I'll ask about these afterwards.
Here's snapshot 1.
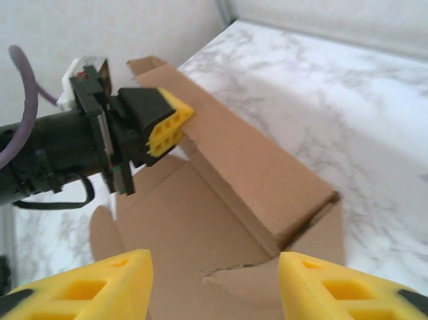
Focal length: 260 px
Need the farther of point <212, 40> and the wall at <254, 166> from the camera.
point <212, 40>
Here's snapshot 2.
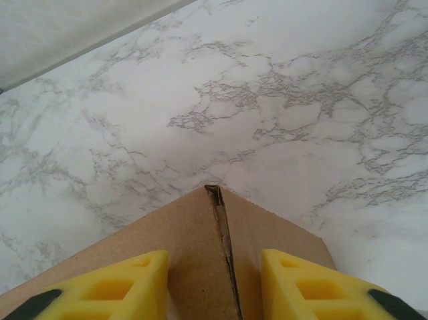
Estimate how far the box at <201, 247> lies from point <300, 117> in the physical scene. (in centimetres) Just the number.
19.0
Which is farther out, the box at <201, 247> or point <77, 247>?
point <77, 247>
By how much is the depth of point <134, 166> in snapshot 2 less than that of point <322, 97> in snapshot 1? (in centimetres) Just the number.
7.4
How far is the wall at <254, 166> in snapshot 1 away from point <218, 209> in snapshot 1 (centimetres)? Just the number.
19.3
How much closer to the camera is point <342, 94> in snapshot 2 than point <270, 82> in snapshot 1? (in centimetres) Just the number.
25.8
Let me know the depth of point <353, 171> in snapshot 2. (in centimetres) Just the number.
21.1
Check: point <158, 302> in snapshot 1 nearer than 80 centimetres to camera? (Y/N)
Y
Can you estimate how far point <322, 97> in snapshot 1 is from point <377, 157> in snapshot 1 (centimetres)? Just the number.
13.7
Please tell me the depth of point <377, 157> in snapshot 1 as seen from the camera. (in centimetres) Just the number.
32.4
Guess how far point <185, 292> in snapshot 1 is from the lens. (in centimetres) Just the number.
32.0
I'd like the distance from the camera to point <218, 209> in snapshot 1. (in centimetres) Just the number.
37.1
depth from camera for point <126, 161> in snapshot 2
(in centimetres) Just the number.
35.2
